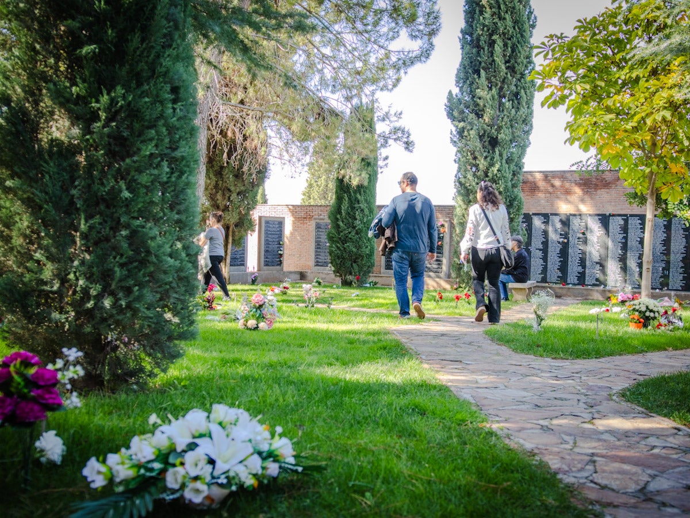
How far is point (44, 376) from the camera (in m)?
2.107
